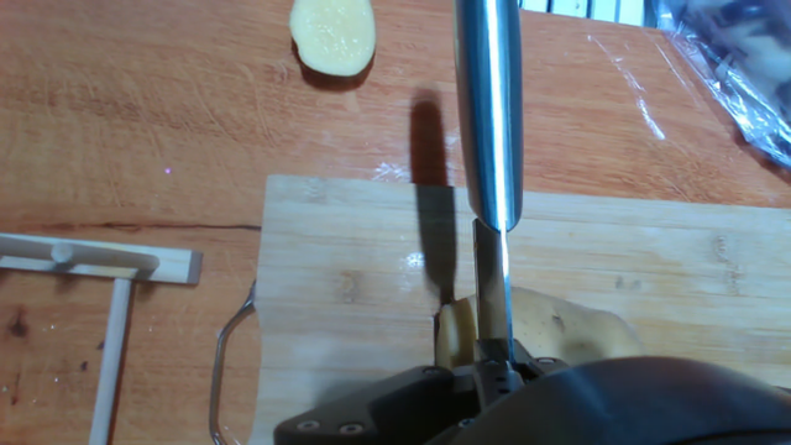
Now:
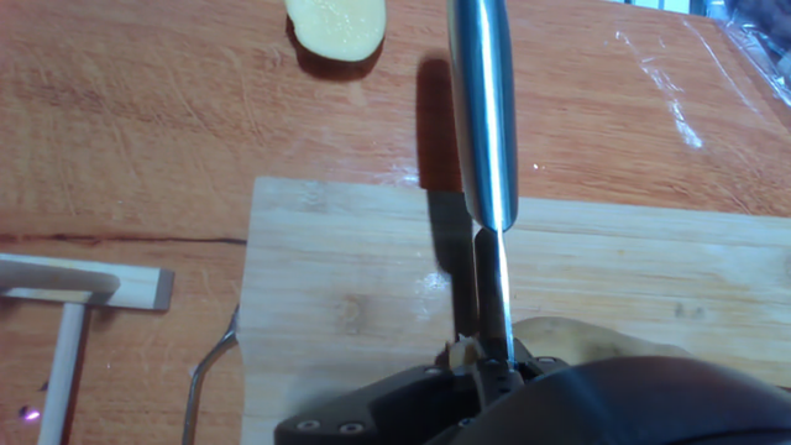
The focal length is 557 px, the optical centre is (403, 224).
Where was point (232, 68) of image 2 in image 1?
[247, 82]
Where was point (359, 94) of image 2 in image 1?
[353, 102]
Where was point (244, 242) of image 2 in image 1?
[259, 228]
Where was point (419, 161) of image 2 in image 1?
[410, 159]
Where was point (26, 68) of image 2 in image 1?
[75, 84]
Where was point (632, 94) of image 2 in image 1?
[587, 99]
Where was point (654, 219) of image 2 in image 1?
[601, 206]
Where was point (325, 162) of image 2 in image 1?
[325, 160]
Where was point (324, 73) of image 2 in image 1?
[324, 85]
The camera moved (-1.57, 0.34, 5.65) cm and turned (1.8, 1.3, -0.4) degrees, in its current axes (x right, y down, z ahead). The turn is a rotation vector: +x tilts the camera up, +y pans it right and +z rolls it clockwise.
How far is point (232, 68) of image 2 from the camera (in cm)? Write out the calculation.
Same point in image 1: (247, 82)
Lens distortion: small
With the camera's turn undone = (247, 82) rotated by (-1.8, -1.3, 0.4) degrees = (235, 98)
Shift in y = 98 - 68 = 30 px
Pixels from centre = 98 - 224 = -126 px
Depth = (focal length * move down - pixels from centre * move ahead) / shift = (557 * 0.34 - (-126) * 5.65) / 30 = (189.38 - (-711.9)) / 30 = 901.28 / 30 = 30.0 cm
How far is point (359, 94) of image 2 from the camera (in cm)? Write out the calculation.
Same point in image 1: (353, 102)
Lens distortion: small
With the camera's turn undone = (353, 102) rotated by (-1.8, -1.3, 0.4) degrees = (341, 120)
Shift in y = 120 - 94 = 26 px
Pixels from centre = 120 - 224 = -104 px
Depth = (focal length * move down - pixels from centre * move ahead) / shift = (557 * 0.34 - (-104) * 5.65) / 26 = (189.38 - (-587.6)) / 26 = 776.98 / 26 = 29.9 cm
